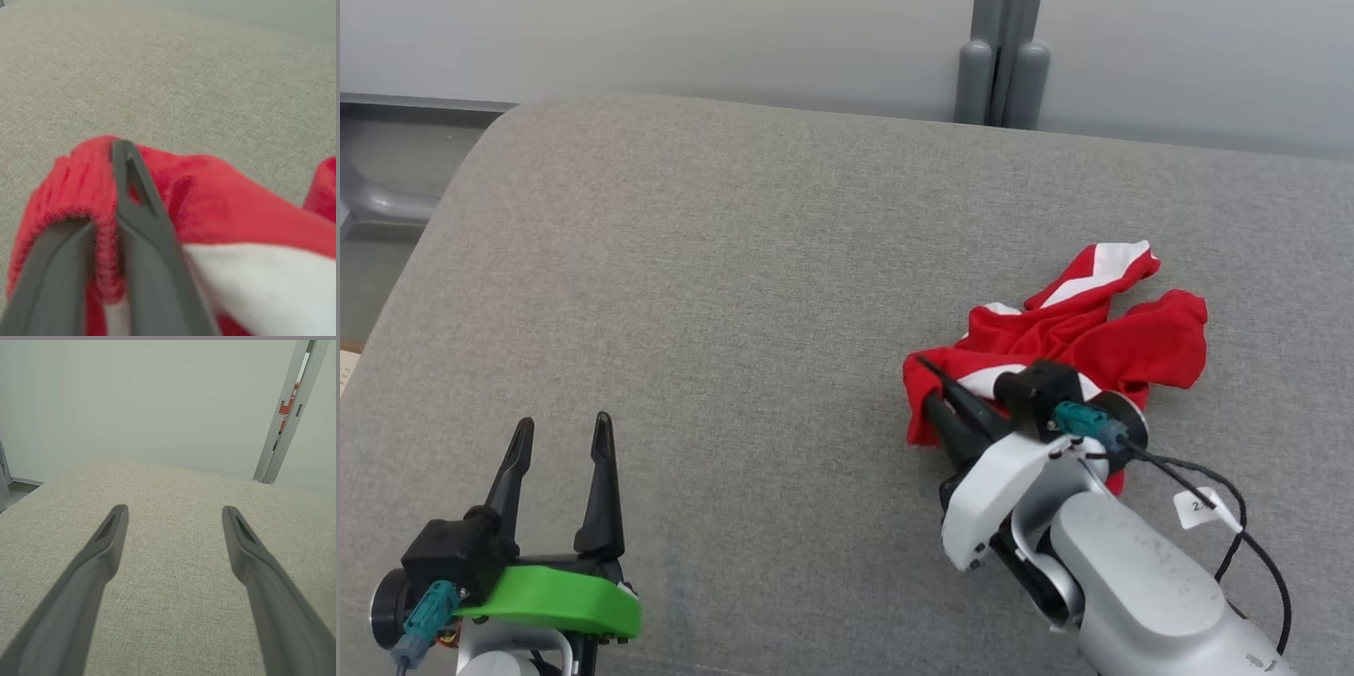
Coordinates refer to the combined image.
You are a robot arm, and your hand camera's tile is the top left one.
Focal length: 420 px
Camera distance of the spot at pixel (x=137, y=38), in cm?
Around 39.0 cm.

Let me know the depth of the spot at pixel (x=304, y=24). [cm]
The depth is 67.2 cm.

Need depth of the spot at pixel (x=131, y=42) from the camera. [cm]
The spot at pixel (x=131, y=42) sits about 38.4 cm away.

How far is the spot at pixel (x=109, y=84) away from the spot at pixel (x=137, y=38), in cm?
Approximately 8.7 cm.

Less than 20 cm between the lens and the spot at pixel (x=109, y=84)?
no

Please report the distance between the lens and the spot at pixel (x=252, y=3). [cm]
I'd say 69.3 cm.

